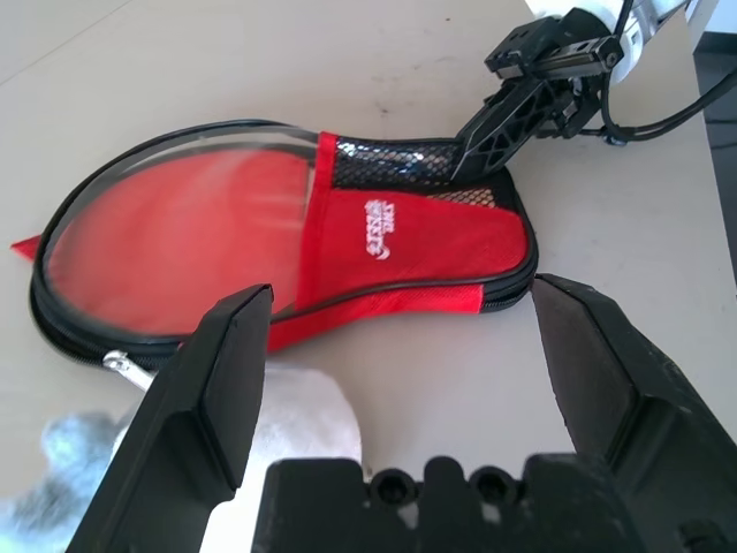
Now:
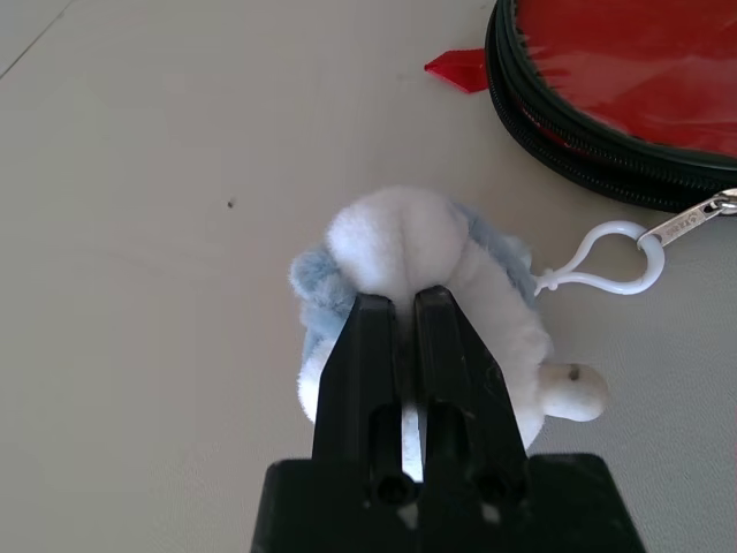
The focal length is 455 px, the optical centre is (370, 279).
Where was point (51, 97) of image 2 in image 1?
out of view
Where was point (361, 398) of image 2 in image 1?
on the gripper
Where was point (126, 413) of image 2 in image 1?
out of view
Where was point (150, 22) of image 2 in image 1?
out of view
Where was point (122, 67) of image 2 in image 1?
out of view
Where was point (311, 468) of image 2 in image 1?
on the gripper
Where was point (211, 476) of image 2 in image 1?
out of view
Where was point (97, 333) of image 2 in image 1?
out of view
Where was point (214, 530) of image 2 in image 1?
out of view
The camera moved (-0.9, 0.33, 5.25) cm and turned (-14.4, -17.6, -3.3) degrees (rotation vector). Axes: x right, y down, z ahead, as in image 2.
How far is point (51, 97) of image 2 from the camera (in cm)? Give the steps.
Same point in image 1: out of view, so can't triangulate
Depth ≈ 29.4 cm
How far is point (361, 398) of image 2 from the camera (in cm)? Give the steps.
Same point in image 1: it moves with the camera, so can't triangulate
Depth ≈ 7.8 cm
